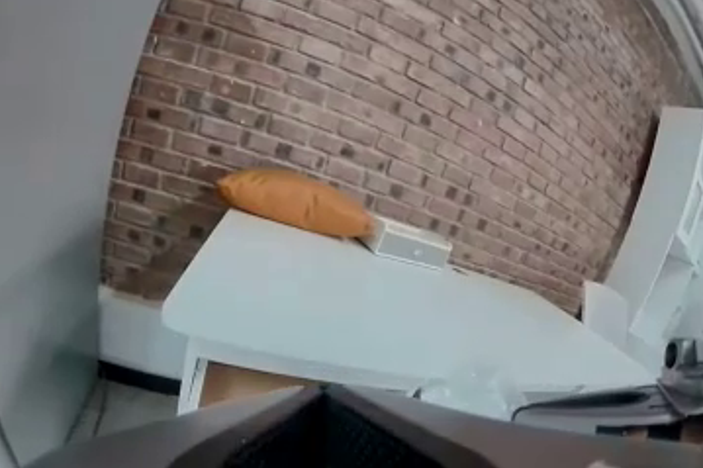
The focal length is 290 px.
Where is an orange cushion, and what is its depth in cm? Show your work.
Location: (288, 198)
Opposite edges: (222, 179), (373, 222)
Apparent span = √((373 − 222)² + (222 − 179)²) = 157 px
Actual span ≈ 36.7 cm
Distance from the camera = focal length × actual span / apparent span = 290 × 36.7 / 157 = 67.8 cm
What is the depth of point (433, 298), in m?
0.604
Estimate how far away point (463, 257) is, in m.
1.043
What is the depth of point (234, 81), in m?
0.705
